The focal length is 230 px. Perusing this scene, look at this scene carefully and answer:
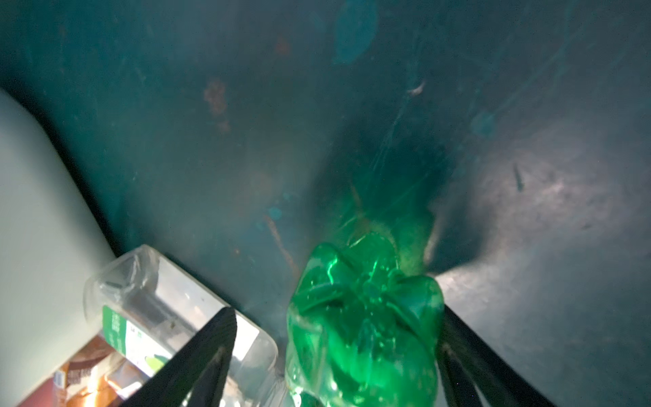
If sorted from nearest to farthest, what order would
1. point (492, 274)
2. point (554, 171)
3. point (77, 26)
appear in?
point (554, 171) < point (492, 274) < point (77, 26)

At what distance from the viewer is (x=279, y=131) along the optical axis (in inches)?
4.07

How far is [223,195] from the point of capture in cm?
13.0

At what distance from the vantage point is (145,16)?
10.4 cm

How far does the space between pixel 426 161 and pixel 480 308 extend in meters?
0.071

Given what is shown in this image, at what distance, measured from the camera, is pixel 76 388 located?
0.185 metres

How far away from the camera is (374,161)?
95 millimetres

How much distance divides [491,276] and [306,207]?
0.281 ft

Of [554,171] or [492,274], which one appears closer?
[554,171]

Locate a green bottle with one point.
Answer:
[363,317]

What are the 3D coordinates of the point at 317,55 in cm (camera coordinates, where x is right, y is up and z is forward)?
(-0.4, 4.7, 8.6)

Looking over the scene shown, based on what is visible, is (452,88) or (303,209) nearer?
(452,88)

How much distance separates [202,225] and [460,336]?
14.5 cm

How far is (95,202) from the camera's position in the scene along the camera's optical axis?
0.179 metres

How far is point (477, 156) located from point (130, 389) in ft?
0.869

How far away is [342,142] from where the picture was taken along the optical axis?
0.096 m

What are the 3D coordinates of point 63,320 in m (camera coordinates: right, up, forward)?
(-0.174, -0.082, 0.151)

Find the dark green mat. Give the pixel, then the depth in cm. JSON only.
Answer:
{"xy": [246, 141], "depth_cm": 11.1}

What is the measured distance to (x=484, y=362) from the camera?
0.212 feet
